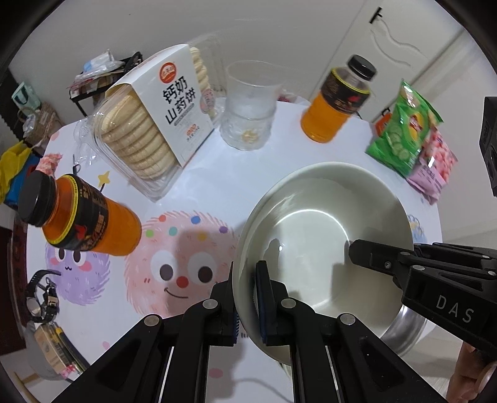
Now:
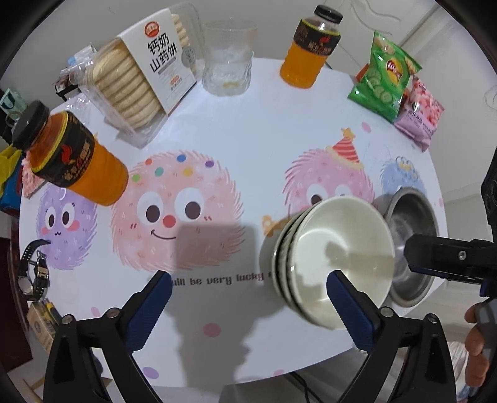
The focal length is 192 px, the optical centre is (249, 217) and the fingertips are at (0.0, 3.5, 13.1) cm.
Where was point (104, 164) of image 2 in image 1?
[117, 222]
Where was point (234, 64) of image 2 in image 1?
[256, 120]
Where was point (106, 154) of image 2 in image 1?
[119, 210]
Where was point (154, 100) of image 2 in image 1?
[169, 153]
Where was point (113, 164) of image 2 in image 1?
[126, 218]
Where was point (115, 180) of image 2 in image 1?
[128, 234]
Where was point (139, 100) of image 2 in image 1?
[153, 154]
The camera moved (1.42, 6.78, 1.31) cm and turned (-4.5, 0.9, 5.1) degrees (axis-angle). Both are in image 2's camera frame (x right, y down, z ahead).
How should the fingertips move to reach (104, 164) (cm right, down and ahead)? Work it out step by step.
Match in image 1: (117, 222)
Lens distortion: too large to triangulate
Depth by eye ≈ 15.7 cm
Right of the camera ≈ -15.7 cm
Down from the camera ≈ -5.7 cm
From the fingertips = (right, down, depth) − fingertips = (-15.7, -5.7, 15.7) − (0.0, 3.5, 13.1) = (-15.7, -9.2, 2.6) cm
Would the fingertips close on that exact spot? no
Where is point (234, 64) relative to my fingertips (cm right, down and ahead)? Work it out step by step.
Match in image 1: (256, 120)
Lens distortion: too large to triangulate
Depth by eye ≈ 19.6 cm
Right of the camera ≈ -2.0 cm
Down from the camera ≈ -20.7 cm
From the fingertips = (right, down, depth) − fingertips = (-2.0, -20.7, 19.6) − (0.0, 3.5, 13.1) = (-2.0, -24.2, 6.5) cm
Would the fingertips close on that exact spot? no
